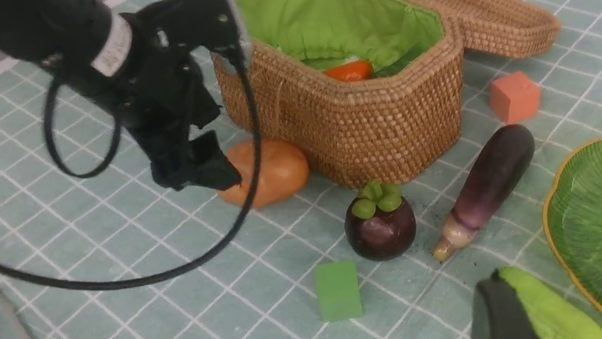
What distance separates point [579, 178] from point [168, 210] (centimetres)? 39.9
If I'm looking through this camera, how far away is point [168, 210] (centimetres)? 65.5
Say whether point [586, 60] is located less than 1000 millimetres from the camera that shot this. Yes.
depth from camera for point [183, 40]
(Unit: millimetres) 450
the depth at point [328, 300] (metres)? 0.510
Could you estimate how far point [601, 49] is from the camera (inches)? 29.2
